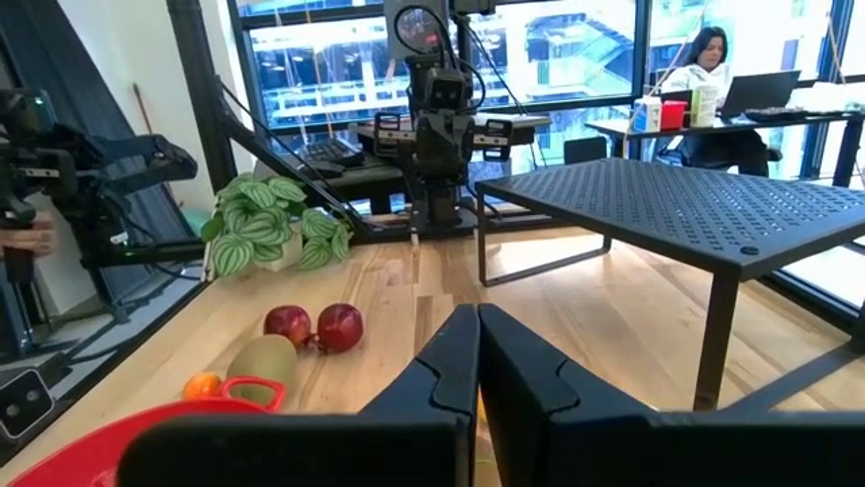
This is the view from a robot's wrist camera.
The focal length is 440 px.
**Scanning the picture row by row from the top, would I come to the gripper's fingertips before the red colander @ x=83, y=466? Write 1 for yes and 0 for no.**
1.

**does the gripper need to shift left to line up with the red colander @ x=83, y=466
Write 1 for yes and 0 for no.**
1

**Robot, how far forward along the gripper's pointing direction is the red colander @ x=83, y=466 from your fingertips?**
93 millimeters.

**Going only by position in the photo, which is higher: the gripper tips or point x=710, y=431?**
The gripper tips.

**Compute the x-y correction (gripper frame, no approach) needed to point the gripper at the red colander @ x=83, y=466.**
Left 217 millimeters; down 151 millimeters.

